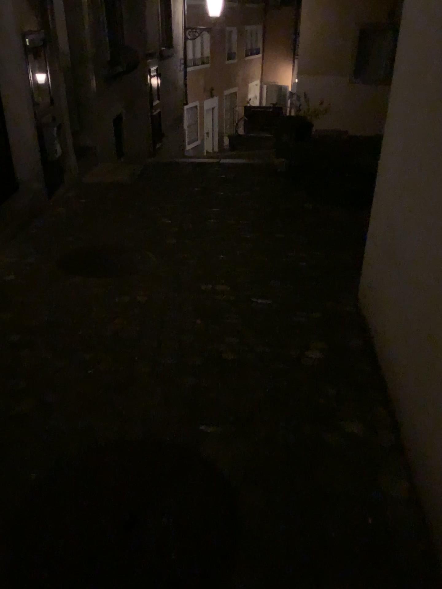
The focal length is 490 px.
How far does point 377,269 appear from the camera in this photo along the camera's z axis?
2406 millimetres

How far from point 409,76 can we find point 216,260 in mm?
1979

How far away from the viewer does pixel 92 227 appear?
4328 millimetres

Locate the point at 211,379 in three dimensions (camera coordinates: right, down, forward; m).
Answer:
(-0.04, 0.42, 2.24)

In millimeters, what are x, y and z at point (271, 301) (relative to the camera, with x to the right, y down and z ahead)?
(320, 83, 3020)

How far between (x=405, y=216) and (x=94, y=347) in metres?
1.58

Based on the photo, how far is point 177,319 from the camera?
276 centimetres

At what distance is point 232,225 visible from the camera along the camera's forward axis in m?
4.55

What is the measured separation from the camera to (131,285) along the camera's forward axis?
3168mm

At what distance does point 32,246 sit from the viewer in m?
3.78

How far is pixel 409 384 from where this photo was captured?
1780 mm

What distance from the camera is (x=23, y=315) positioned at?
272 centimetres

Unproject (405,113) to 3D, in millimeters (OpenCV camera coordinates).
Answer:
(773, -733, 2031)

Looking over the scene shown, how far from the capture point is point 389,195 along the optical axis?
2242 millimetres
